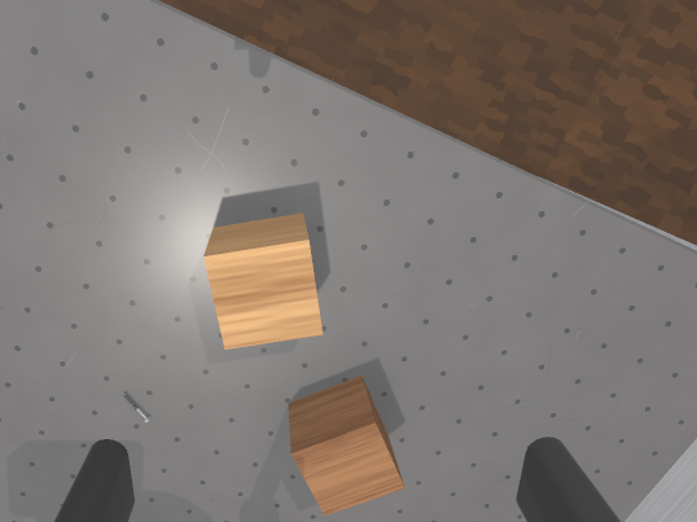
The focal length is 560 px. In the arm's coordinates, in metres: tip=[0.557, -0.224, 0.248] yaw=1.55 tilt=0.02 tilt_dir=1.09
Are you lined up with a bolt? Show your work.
Bolt: at (136, 407)
Spot straight below the gripper: (294, 244)
Error right in the image ≈ -0.110 m
Error up in the image ≈ -0.137 m
Image right, in the arm's axes = (cos(yaw), sin(yaw)) = (cos(1.55), sin(1.55)) = (0.021, 1.000)
Image up, in the arm's axes = (-sin(yaw), cos(yaw)) = (-1.000, 0.021)
Move = error right · image right + error up · image up = -0.110 · (0.021, 1.000) + (-0.137) · (-1.000, 0.021) = (0.135, -0.113) m
New position = tip + move = (0.557, -0.224) + (0.135, -0.113) = (0.692, -0.337) m
Length of the move = √(0.135² + (-0.113)²) = 0.176 m
Lined up (within 0.02 m)? 0.176 ≥ 0.02, so no
